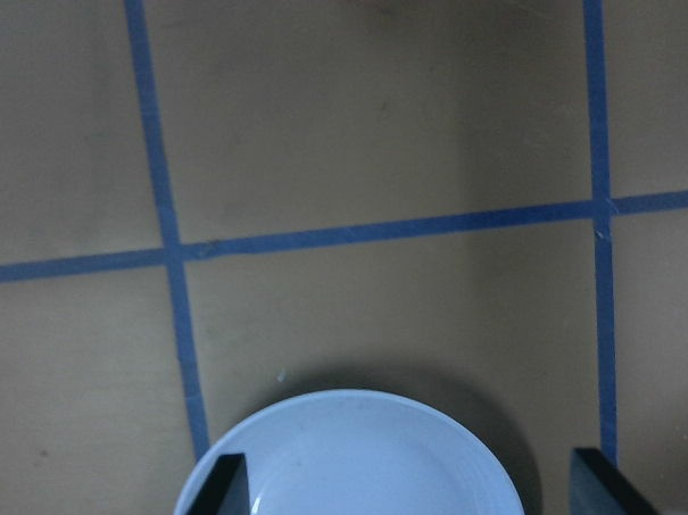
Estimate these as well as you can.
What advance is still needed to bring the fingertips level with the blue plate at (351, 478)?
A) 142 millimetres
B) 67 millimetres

A)

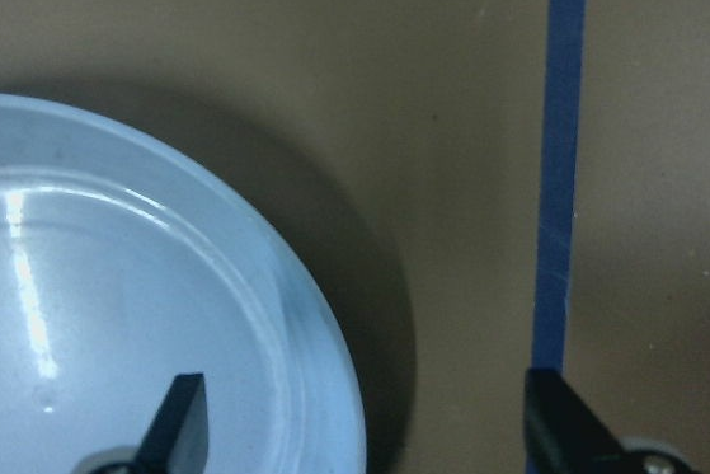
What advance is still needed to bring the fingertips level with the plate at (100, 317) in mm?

20 millimetres.

